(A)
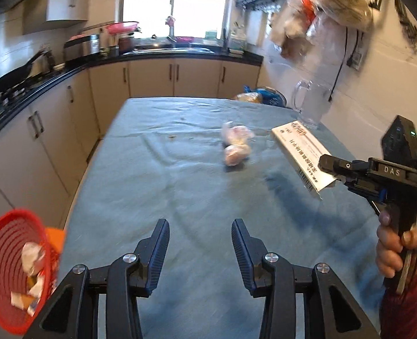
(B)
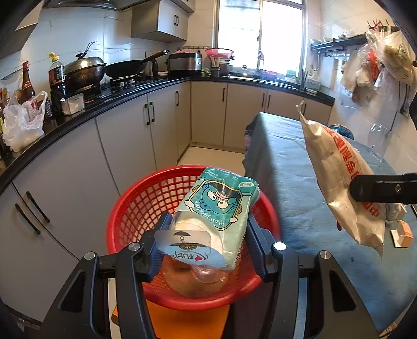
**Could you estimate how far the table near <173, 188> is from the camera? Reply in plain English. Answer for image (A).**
I'd estimate 25.5 cm.

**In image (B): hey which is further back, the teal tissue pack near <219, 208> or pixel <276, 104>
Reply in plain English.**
I think pixel <276, 104>.

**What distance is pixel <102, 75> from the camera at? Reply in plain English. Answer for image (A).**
Roughly 110.7 cm.

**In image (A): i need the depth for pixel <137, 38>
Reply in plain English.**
Pixel <137, 38> sits about 130.5 cm away.

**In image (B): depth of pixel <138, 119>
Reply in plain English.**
75.9 cm or so.

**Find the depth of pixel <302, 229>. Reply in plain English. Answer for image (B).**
Somewhere near 16.9 cm.

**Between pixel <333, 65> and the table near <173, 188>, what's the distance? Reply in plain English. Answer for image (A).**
Just about 87.0 cm.

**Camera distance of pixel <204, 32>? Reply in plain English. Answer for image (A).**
The depth is 146.4 cm.

